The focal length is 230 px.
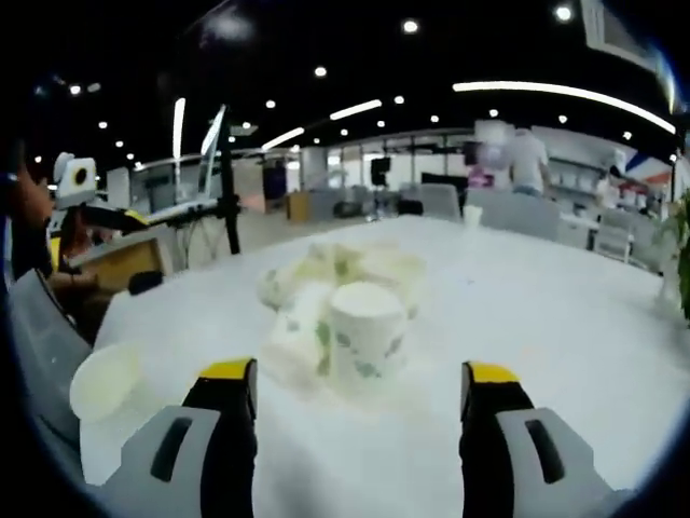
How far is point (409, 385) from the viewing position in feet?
0.572

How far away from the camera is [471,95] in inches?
121.50

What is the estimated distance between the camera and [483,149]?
2.315 m

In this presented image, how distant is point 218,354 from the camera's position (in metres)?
0.204

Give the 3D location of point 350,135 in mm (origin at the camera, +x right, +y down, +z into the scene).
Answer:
(-136, -2994, 4827)

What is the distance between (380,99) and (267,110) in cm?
230.4

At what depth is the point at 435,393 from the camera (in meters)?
0.163

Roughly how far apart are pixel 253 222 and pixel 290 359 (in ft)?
17.480

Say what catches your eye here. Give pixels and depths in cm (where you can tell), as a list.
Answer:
- lone cup (106, 379)
- dark stand (226, 185): 60.0 cm

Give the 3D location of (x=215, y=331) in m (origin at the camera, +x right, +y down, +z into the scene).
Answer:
(-0.181, 0.089, 0.242)

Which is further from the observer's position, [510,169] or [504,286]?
[510,169]

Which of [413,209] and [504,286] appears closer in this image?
[504,286]

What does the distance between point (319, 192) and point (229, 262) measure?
15.069 feet

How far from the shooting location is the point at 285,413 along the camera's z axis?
146 mm

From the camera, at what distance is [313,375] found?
0.565ft

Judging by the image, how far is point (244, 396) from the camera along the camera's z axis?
0.239 ft

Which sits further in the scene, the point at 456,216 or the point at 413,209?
the point at 413,209

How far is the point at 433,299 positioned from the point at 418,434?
0.702 ft
